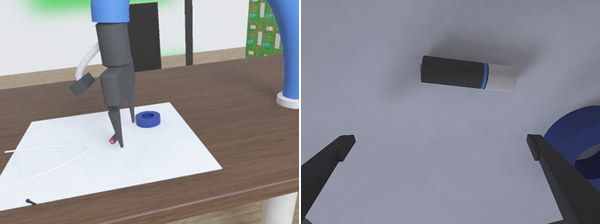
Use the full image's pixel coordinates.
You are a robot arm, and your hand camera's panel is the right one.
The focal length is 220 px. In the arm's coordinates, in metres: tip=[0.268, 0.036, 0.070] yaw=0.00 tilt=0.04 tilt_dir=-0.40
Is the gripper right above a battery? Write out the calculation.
Battery: pixel (468, 74)
Spot straight below the gripper: (442, 117)
Offset right in the image: about 0.015 m
Offset up in the image: about 0.035 m
Image right, in the arm's axes = (cos(yaw), sin(yaw)) = (cos(0.00), sin(0.00)) = (1.000, 0.000)
Image up, in the arm's axes = (-sin(yaw), cos(yaw)) = (0.000, 1.000)
Move = offset right * image right + offset up * image up = 0.015 * (1.000, 0.000) + 0.035 * (0.000, 1.000) = (0.015, 0.035) m
Target = tip + move = (0.268, 0.036) + (0.015, 0.035) = (0.283, 0.071) m
Length of the move = sqrt(0.015^2 + 0.035^2) = 0.038 m
Lined up (within 0.02 m)? 0.038 >= 0.02, so no
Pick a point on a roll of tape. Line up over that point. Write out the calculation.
Roll of tape: pixel (598, 130)
Spot straight below the gripper: (442, 117)
Offset right in the image: about 0.093 m
Offset up in the image: about 0.000 m
Image right, in the arm's axes = (cos(yaw), sin(yaw)) = (cos(0.00), sin(0.00)) = (1.000, 0.000)
Image up, in the arm's axes = (-sin(yaw), cos(yaw)) = (0.000, 1.000)
Move = offset right * image right + offset up * image up = 0.093 * (1.000, 0.000) + 0.000 * (0.000, 1.000) = (0.093, 0.000) m
Target = tip + move = (0.268, 0.036) + (0.093, 0.000) = (0.361, 0.036) m
Length of the move = sqrt(0.093^2 + 0.000^2) = 0.093 m
Lined up to begin with (within 0.02 m)? 0.093 >= 0.02, so no
